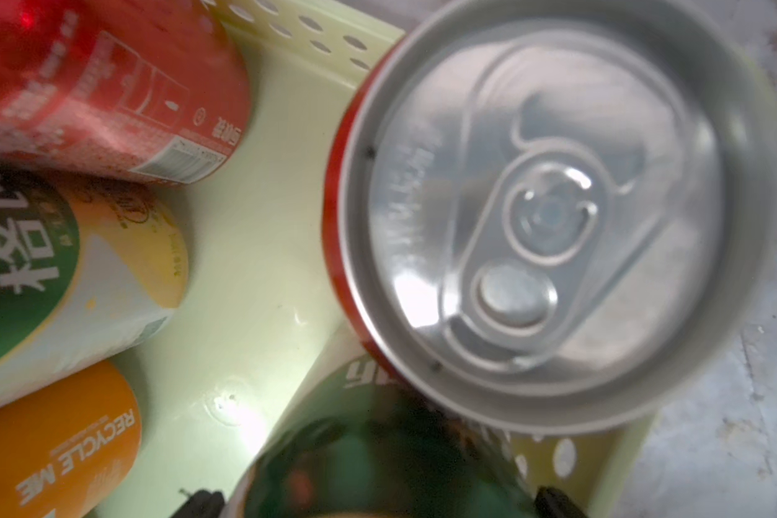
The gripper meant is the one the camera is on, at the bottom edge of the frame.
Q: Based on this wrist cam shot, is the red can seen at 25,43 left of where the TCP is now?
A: yep
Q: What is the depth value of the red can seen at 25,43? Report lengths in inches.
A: about 3 in
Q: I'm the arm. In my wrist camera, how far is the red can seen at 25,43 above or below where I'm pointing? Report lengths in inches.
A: up 3 in
